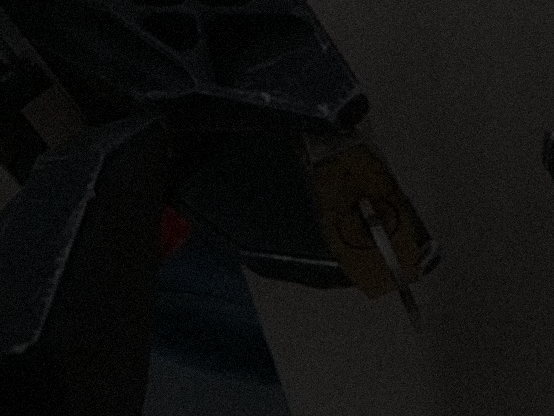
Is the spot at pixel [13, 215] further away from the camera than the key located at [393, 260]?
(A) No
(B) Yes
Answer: A
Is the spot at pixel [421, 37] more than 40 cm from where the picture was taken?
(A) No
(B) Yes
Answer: A
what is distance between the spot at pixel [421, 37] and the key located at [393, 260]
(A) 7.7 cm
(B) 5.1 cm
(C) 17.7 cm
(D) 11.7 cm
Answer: C
